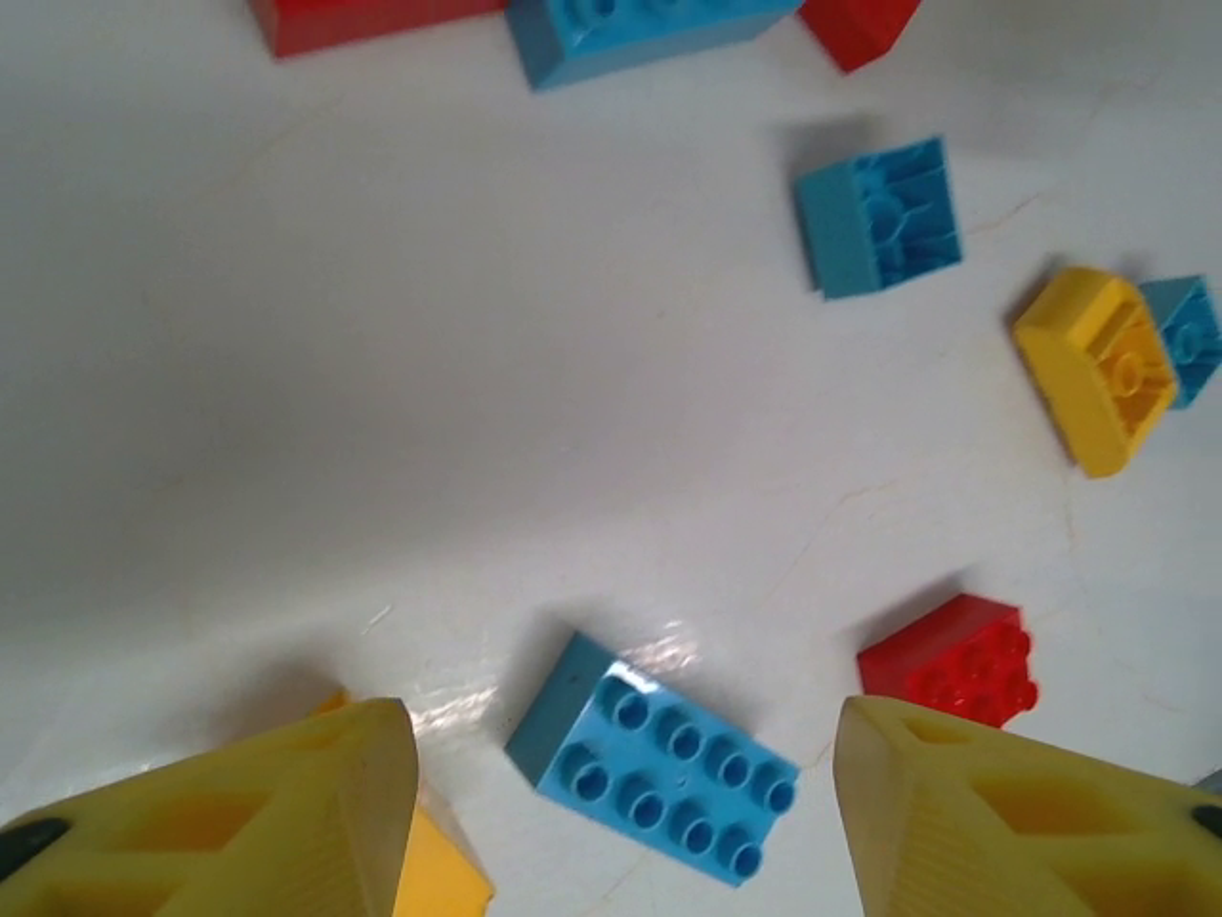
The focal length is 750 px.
[request] will need to grip the blue eight-stud lego @ (659, 763), how wide is it
Measure in centimetres.
[reply] about 3.1 centimeters
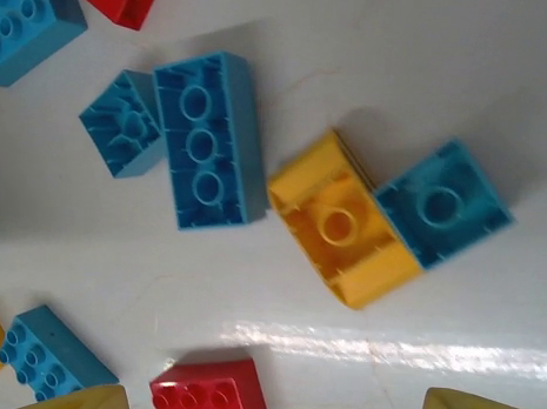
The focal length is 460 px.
[request] will need to grip the teal lego @ (442, 203), how wide is it
Measure in centimetres.
[reply] about 3.1 centimeters
